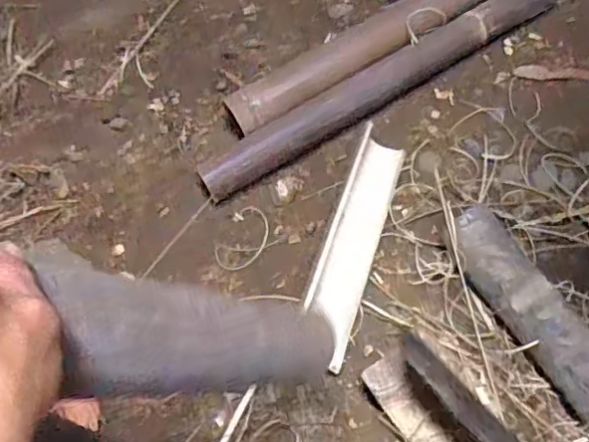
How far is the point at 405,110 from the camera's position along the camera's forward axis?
0.913m

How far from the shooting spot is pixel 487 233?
714 mm

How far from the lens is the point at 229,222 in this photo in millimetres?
855

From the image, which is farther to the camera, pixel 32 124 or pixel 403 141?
pixel 32 124

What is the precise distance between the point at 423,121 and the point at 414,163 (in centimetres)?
9.0

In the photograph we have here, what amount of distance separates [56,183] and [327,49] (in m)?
0.469

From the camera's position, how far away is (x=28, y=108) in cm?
103.4

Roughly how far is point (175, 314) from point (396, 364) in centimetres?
34.6

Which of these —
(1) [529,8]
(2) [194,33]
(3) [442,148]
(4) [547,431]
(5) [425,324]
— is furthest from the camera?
(2) [194,33]

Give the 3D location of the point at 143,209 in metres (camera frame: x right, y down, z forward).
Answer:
(-0.227, -0.018, 0.904)

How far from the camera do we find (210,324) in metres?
0.404

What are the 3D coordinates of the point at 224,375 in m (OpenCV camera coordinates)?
(-0.048, 0.109, 0.420)

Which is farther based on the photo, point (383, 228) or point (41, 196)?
point (41, 196)

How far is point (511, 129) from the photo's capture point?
860 millimetres

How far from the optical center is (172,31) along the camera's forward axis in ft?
3.549

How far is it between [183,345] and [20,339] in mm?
162

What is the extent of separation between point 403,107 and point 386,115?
0.032 m

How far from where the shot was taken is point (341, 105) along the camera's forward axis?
2.960 feet

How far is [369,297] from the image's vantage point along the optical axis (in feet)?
2.489

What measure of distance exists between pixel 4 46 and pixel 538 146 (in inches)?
37.32

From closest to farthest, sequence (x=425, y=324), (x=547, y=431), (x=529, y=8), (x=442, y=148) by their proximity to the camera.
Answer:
(x=547, y=431)
(x=425, y=324)
(x=442, y=148)
(x=529, y=8)

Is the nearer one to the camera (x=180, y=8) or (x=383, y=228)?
(x=383, y=228)

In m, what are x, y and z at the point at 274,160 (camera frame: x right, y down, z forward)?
(-0.029, -0.091, 0.883)
